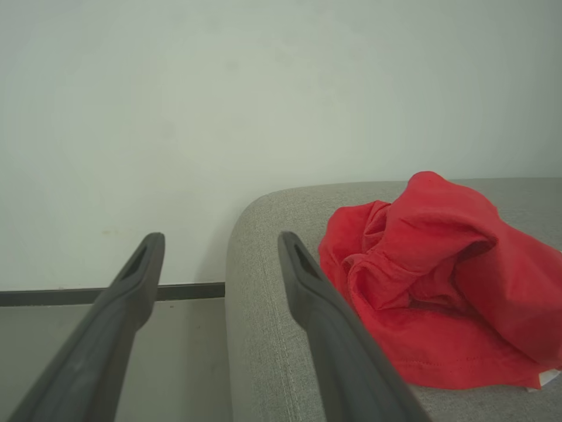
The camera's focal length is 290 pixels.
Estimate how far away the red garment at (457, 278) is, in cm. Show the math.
Actual size ≈ 15.3 cm
Endpoints: (397, 199), (539, 387)
Size in pixels = √((539 - 397)² + (387 - 199)²) = 236 px
Depth = focal length × actual size / size in pixels = 290 × 15.3 / 236 = 18.8 cm
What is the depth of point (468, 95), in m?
0.435
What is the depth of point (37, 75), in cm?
40.3
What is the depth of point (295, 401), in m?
0.223
